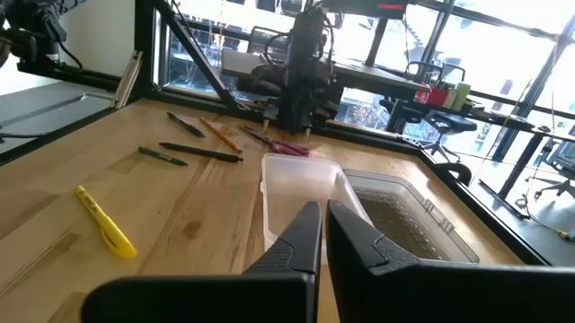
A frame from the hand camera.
Measured along the approach axis, the fingertips are short of the box at (302, 179) by 37 centimeters.
